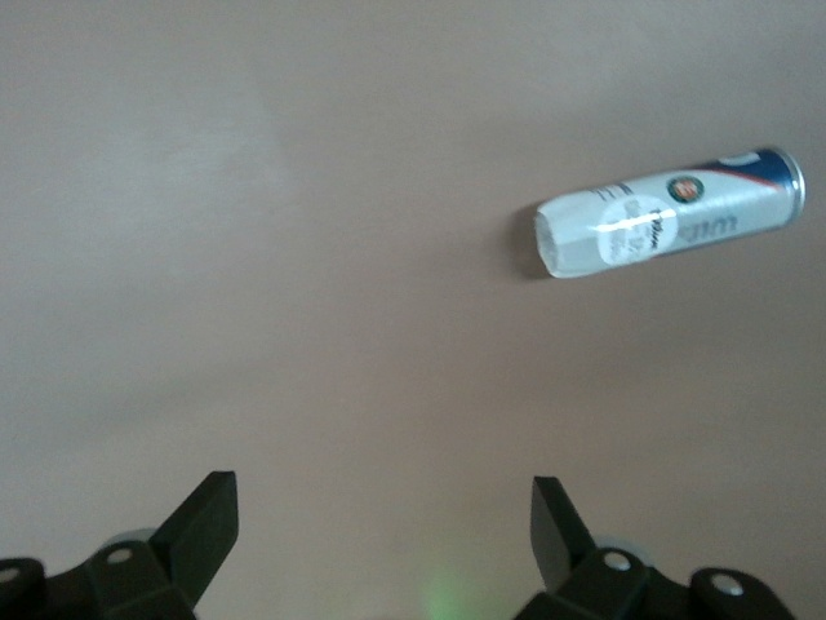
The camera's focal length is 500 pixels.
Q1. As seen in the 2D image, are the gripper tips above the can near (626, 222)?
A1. nope

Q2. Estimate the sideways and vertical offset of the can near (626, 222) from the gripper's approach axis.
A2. right 0.188 metres / up 0.118 metres

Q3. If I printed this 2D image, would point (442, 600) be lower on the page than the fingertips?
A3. yep

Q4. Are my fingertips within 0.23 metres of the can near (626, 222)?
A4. nope

